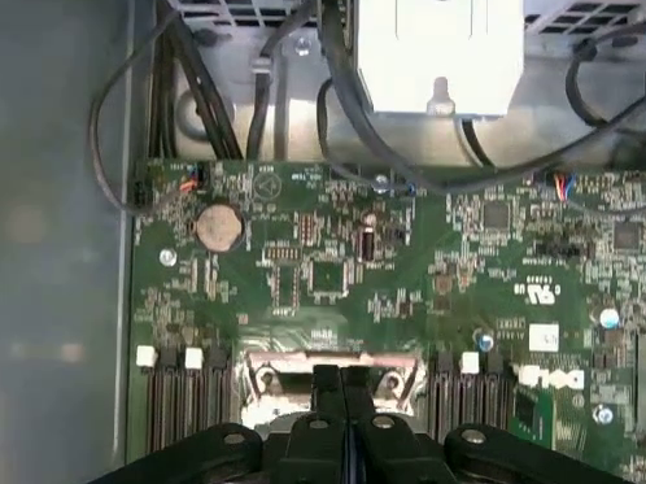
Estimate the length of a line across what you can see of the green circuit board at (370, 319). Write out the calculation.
True size ≈ 22.7 cm
Endpoints: (131, 306), (644, 335)
Apparent size = √((644 − 131)² + (335 − 306)²) = 514 px
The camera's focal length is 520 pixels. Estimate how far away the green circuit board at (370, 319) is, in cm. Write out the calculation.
Depth = focal length × true size ÷ apparent size = 520 × 22.7 ÷ 514 = 23.0 cm
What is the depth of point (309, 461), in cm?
9.2
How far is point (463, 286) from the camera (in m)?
0.228
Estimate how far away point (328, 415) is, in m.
0.117
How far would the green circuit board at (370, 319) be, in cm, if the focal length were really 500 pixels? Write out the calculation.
Depth = focal length × true size ÷ apparent size = 500 × 22.7 ÷ 514 = 22.1 cm
